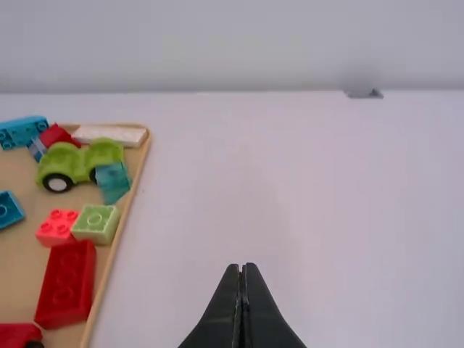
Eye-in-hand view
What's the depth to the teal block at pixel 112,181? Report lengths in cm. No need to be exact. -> 31 cm
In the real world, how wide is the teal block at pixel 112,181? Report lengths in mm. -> 33 mm
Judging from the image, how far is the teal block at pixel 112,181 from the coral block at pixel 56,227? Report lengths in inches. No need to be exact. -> 3 in
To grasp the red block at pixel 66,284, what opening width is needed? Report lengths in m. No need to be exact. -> 0.04 m
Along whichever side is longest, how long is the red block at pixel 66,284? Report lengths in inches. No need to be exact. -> 3 in
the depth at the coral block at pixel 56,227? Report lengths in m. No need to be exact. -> 0.26 m
